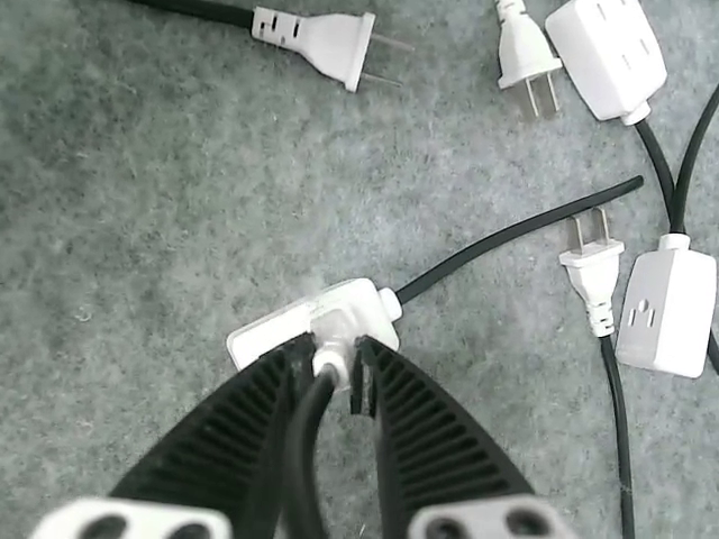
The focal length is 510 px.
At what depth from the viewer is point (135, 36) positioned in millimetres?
156

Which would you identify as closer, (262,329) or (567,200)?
(262,329)

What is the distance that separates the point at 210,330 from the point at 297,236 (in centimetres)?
4.2

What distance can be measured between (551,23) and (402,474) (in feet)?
0.622

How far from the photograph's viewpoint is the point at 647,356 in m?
0.201

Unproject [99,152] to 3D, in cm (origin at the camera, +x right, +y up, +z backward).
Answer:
(-8.2, 3.5, -15.3)

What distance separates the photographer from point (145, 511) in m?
0.072

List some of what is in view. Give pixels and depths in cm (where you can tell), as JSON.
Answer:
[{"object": "white outlet socket", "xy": [305, 320], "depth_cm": 16.0}, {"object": "white plug", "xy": [331, 361]}]

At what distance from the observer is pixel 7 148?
14.5 centimetres

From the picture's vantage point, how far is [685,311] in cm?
19.9

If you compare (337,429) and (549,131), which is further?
(549,131)

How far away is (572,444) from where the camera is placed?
0.699ft

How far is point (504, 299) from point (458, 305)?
0.068 ft

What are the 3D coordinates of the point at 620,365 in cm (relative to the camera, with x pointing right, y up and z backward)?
(10.9, -4.2, -22.3)

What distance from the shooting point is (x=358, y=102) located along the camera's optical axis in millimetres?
181

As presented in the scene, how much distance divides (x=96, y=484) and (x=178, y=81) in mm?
126

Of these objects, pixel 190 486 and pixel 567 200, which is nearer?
pixel 190 486

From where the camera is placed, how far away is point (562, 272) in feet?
0.694
